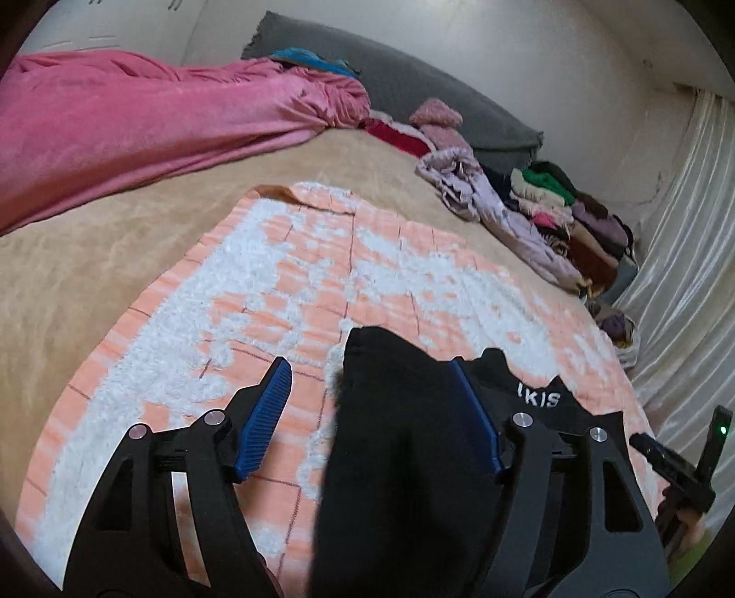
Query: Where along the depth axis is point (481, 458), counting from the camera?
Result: 6.8 cm
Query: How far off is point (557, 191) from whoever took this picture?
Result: 139.5 cm
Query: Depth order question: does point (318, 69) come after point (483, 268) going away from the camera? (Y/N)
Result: Y
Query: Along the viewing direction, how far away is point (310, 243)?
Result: 31.7 cm
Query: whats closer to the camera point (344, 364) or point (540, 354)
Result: point (344, 364)
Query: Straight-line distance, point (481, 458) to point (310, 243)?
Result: 28.8 cm
